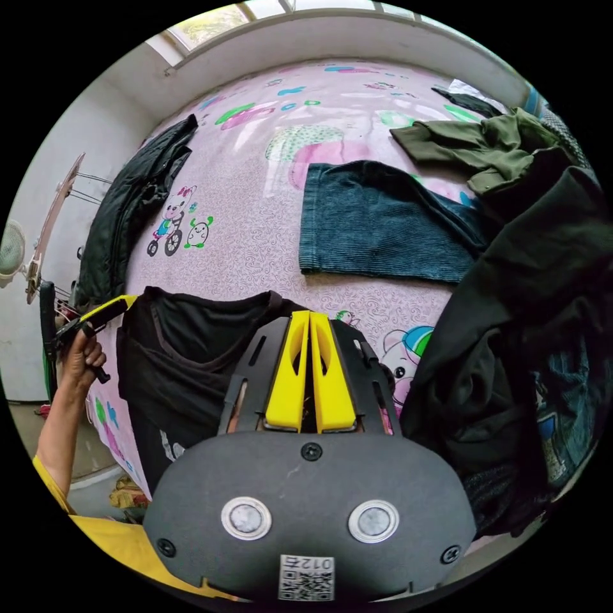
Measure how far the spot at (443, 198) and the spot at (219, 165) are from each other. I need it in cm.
Approx. 52.5 centimeters
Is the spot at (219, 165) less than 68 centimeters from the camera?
Yes
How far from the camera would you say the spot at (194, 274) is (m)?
Approx. 0.310 meters
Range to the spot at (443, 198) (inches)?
Approx. 8.5 inches
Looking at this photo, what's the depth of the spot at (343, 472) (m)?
Approx. 0.038 meters
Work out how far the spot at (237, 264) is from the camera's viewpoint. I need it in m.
Approx. 0.288 meters
